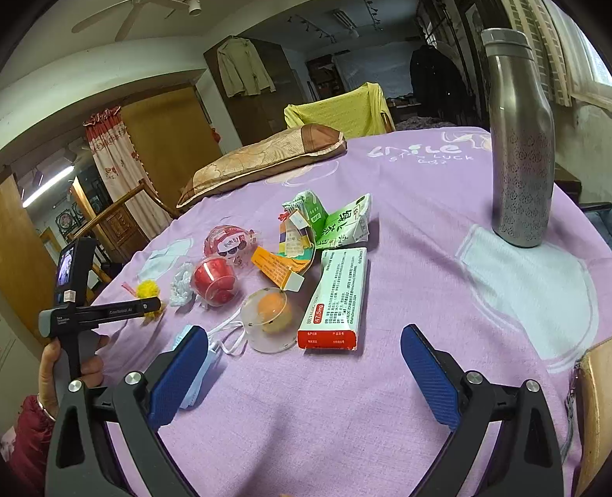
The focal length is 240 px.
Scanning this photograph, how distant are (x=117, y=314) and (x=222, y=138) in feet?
9.206

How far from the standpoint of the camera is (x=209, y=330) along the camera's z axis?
21.7cm

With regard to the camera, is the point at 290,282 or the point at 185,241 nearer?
the point at 290,282

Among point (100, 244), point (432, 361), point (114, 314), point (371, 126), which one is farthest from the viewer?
point (100, 244)

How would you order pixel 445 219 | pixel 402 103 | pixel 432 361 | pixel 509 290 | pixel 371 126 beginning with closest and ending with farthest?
1. pixel 432 361
2. pixel 509 290
3. pixel 445 219
4. pixel 371 126
5. pixel 402 103

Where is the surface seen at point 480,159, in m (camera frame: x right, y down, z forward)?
(0.318, -0.167, 0.331)

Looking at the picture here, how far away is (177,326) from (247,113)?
258.1 centimetres

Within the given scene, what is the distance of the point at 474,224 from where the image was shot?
8.42 inches

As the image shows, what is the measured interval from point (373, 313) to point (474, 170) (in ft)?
1.035

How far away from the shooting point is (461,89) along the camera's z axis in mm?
1493

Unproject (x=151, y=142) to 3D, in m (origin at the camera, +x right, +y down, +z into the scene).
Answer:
(-1.437, -1.015, 1.741)

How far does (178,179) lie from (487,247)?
2.463 metres

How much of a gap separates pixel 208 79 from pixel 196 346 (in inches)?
116.99

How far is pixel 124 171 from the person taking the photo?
4.914 ft

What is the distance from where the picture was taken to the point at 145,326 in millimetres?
257

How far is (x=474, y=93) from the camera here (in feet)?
4.658

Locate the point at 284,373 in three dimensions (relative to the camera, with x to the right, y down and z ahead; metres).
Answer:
(-0.016, 0.094, 0.163)

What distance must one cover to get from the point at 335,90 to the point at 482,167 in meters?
5.316

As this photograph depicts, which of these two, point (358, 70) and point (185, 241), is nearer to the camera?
point (185, 241)

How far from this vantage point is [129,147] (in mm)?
1515

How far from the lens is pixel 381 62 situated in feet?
11.689

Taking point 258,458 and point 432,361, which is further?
point 258,458

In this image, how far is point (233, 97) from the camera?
84.63 inches
